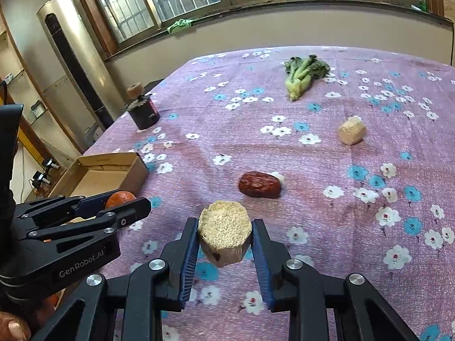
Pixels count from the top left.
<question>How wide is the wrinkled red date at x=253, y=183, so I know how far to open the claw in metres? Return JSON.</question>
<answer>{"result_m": 0.025}</answer>
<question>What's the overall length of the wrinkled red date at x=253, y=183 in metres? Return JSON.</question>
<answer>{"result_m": 0.043}</answer>
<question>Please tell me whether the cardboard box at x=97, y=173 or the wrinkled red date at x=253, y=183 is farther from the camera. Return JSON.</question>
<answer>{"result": "cardboard box"}</answer>
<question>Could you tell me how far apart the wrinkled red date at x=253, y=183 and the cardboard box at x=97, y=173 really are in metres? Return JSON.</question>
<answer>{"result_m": 0.314}</answer>
